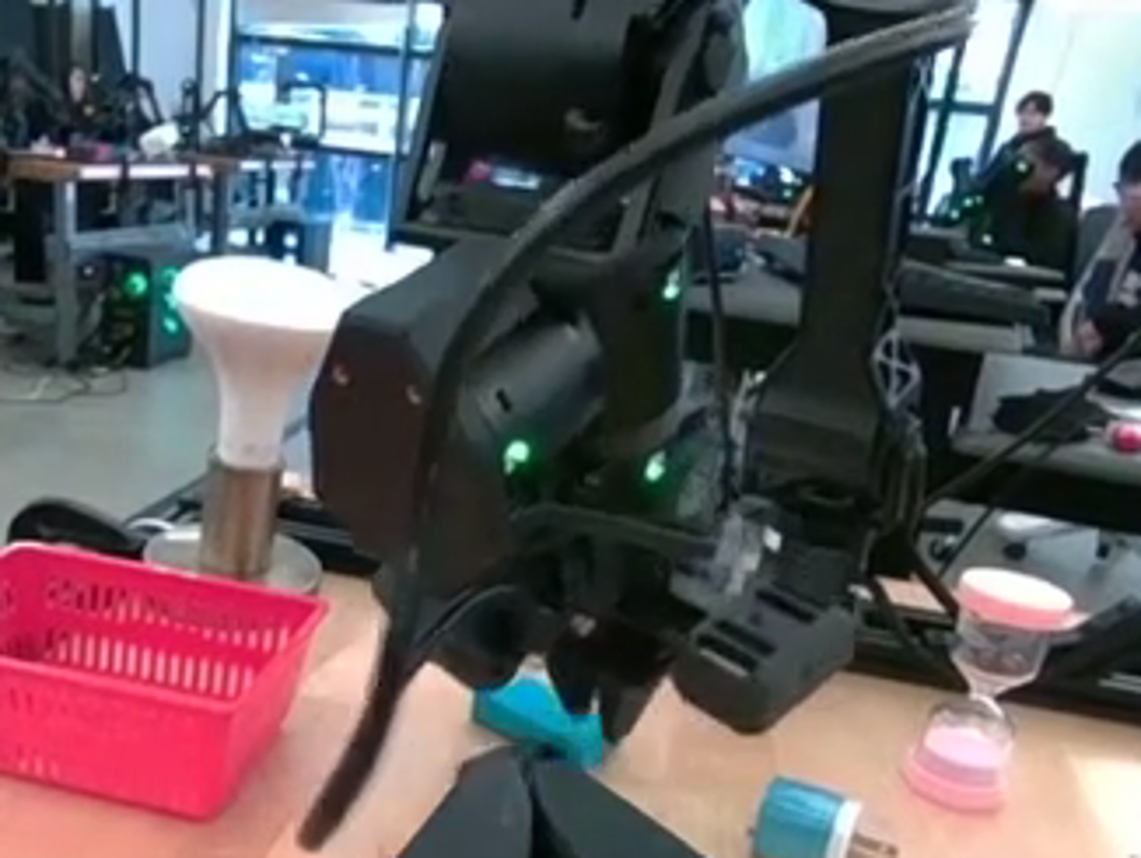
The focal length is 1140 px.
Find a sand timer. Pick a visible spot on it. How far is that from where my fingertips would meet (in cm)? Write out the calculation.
Where the fingertips would meet: pixel (520, 799), depth ~ 11.0 cm
Sand timer: pixel (1016, 611), depth ~ 46.2 cm
Ahead = object depth - fingertip depth = 46.2 - 11.0 = 35.2 cm
Right of the fingertips ~ 23.6 cm
Down from the fingertips ~ -1.5 cm
Total distance = sqrt(ahead**2 + right**2 + down**2) = sqrt(35.2**2 + 23.6**2 + (-1.5)**2) = 42.4 cm
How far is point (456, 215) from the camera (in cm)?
30.7
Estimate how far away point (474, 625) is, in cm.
33.4
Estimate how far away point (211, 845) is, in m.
0.413
